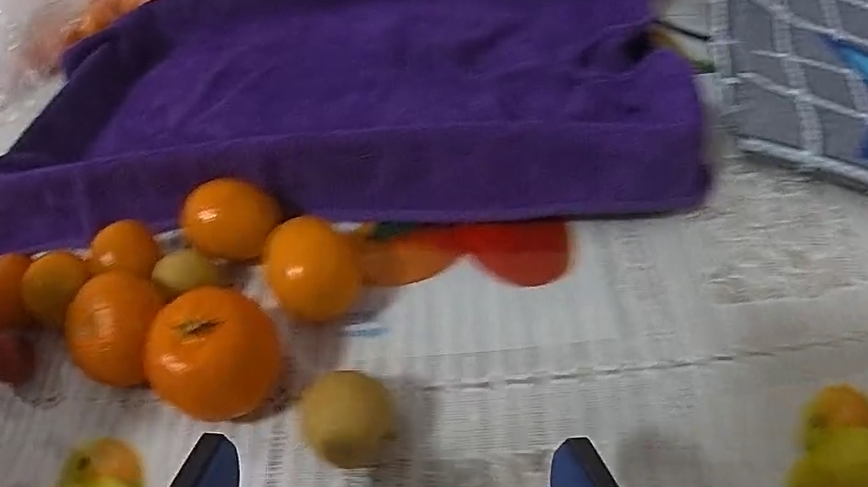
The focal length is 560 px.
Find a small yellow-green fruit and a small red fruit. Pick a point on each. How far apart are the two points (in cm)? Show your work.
Small yellow-green fruit: pixel (347, 417), depth ~ 14.9 cm
Small red fruit: pixel (10, 357), depth ~ 19.1 cm
Difference in the image plane ~ 14.4 cm
Depth difference = 19.1 - 14.9 = 4.2 cm
Straight-line distance = sqrt(difference in the image plane**2 + depth difference**2) = sqrt(14.4**2 + 4.2**2) = 15.0 cm
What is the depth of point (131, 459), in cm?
16.9
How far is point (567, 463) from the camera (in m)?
0.10
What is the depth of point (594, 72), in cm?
23.4
